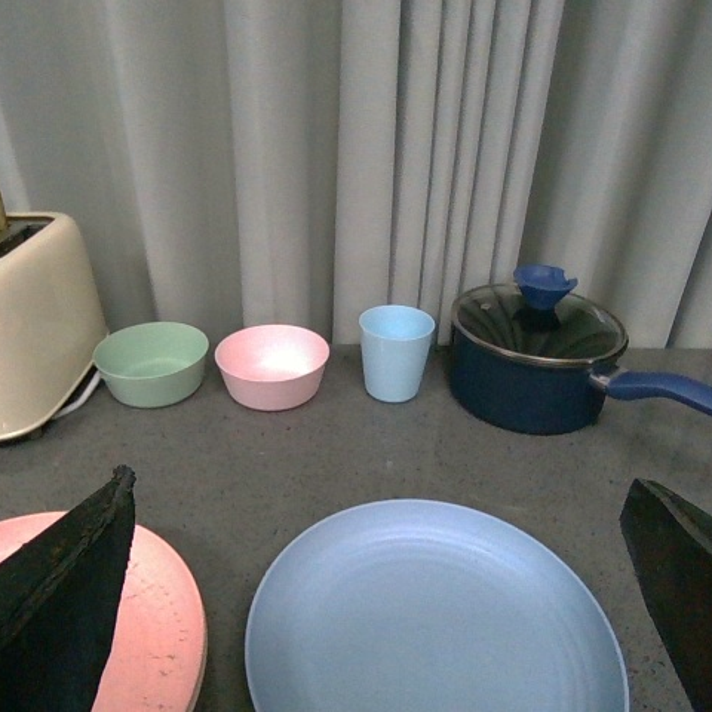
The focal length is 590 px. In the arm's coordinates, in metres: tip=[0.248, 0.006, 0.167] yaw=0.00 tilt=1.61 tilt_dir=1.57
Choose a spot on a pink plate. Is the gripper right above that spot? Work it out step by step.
Pink plate: at (157, 653)
Where the gripper would land: below the picture
Offset right in the picture ≈ -0.116 m
Offset up in the picture ≈ 0.156 m
Picture right, in the arm's axes = (cos(yaw), sin(yaw)) = (cos(0.00), sin(0.00)) = (1.000, 0.000)
Picture up, in the arm's axes = (-sin(yaw), cos(yaw)) = (0.000, 1.000)
Move = offset right × picture right + offset up × picture up = -0.116 × (1.000, 0.000) + 0.156 × (0.000, 1.000) = (-0.116, 0.156) m
Target = tip + move = (0.248, 0.006) + (-0.116, 0.156) = (0.132, 0.162) m
Length of the move = √((-0.116)² + 0.156²) = 0.194 m
Lined up (within 0.02 m)? 0.194 ≥ 0.02, so no
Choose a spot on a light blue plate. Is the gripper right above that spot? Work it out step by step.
Light blue plate: at (405, 604)
Where the gripper would land: below the picture
Offset right in the picture ≈ 0.040 m
Offset up in the picture ≈ 0.199 m
Picture right, in the arm's axes = (cos(yaw), sin(yaw)) = (cos(0.00), sin(0.00)) = (1.000, 0.000)
Picture up, in the arm's axes = (-sin(yaw), cos(yaw)) = (0.000, 1.000)
Move = offset right × picture right + offset up × picture up = 0.040 × (1.000, 0.000) + 0.199 × (0.000, 1.000) = (0.040, 0.199) m
Target = tip + move = (0.248, 0.006) + (0.040, 0.199) = (0.288, 0.205) m
Length of the move = √(0.040² + 0.199²) = 0.203 m
Lined up (within 0.02 m)? 0.203 ≥ 0.02, so no
